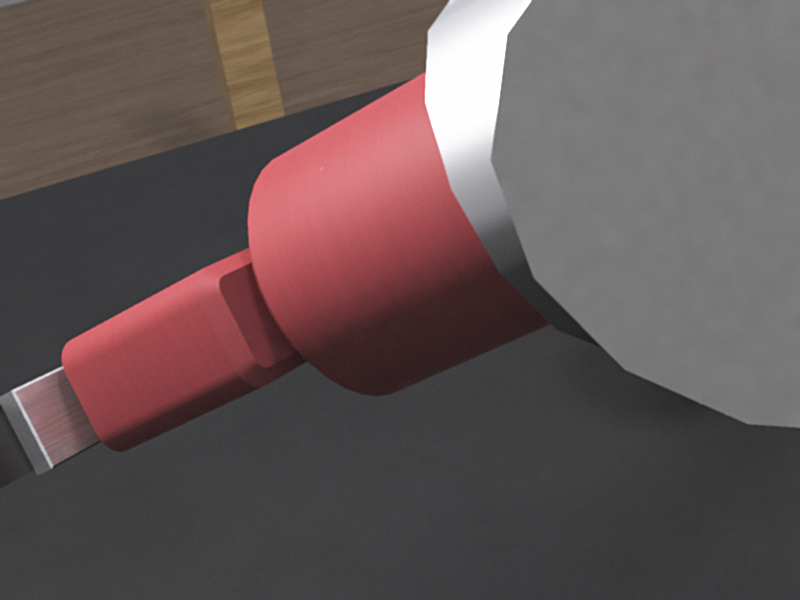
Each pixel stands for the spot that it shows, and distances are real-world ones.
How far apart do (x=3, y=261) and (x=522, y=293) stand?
1.856 ft

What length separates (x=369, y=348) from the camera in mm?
372

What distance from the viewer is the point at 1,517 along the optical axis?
0.674 meters

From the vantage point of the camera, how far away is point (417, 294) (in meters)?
0.358

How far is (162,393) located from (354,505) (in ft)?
0.898

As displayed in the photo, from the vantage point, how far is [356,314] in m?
0.366

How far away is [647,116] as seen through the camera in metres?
0.283

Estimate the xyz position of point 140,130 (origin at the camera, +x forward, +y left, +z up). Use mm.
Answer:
(2482, 378, 247)

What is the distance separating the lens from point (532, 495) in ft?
2.088

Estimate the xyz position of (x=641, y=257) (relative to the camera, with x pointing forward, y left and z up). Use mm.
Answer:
(299, -42, 7)

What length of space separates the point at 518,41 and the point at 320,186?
94mm

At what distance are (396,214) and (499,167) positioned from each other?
5.9 cm

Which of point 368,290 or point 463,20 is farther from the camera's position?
point 368,290

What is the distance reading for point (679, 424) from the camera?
2.165 ft

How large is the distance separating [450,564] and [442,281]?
0.902 feet

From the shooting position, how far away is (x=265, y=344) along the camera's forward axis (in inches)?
14.75

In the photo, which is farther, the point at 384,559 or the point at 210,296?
the point at 384,559

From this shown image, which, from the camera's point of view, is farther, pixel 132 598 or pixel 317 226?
pixel 132 598

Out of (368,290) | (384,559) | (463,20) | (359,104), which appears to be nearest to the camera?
(463,20)

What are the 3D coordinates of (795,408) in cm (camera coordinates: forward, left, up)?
(30.6, -7.1, -1.9)

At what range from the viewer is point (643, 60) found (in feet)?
0.912

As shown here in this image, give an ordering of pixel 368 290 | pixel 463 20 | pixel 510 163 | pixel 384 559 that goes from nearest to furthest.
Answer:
pixel 510 163, pixel 463 20, pixel 368 290, pixel 384 559

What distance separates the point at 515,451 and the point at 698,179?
382 mm
